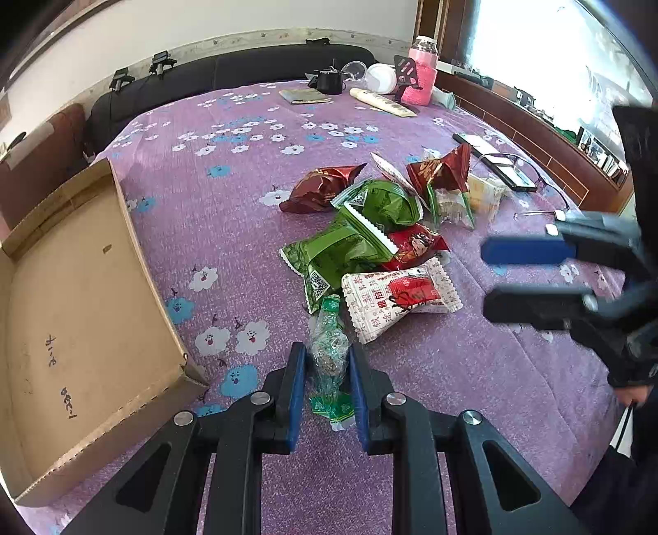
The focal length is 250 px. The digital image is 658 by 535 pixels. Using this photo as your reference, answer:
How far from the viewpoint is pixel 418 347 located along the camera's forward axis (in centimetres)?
13.3

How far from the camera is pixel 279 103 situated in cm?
37.8

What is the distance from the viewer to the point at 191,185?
0.700 ft

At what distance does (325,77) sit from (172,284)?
0.53 meters

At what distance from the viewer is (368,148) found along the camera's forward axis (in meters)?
0.27

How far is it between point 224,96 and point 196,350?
0.59 metres

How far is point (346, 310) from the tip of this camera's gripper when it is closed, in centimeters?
2.6

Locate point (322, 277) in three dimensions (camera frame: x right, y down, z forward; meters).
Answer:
(-0.002, -0.003, 0.137)

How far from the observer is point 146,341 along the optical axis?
0.12 metres

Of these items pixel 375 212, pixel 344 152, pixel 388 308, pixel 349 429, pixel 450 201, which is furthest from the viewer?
pixel 344 152

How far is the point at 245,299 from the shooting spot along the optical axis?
0.14m

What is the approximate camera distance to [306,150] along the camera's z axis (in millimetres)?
258

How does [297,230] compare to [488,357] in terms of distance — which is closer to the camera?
[488,357]

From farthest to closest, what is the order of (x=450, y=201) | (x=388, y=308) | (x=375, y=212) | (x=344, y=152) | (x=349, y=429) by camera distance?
(x=344, y=152) → (x=450, y=201) → (x=375, y=212) → (x=388, y=308) → (x=349, y=429)

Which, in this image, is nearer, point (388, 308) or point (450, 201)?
point (388, 308)

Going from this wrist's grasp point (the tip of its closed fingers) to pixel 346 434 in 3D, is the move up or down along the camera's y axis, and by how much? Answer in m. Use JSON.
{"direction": "down", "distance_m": 0.036}

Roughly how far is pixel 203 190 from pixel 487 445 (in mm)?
265

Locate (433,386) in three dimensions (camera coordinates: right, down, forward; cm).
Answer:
(5.8, 5.5, 12.0)

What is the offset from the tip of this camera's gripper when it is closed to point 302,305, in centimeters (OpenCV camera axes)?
(-1.3, -2.2, 1.5)

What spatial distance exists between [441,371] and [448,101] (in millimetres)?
631

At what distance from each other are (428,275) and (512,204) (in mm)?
222

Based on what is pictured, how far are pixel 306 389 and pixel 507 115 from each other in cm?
124.5

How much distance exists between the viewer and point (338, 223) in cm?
15.5

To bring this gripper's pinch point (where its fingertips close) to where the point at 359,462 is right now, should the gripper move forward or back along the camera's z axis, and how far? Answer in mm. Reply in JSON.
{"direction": "back", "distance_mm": 35}

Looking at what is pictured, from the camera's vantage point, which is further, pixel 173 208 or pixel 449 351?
pixel 173 208

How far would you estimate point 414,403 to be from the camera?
0.242 ft

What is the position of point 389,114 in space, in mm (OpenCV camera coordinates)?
(117, -309, 374)
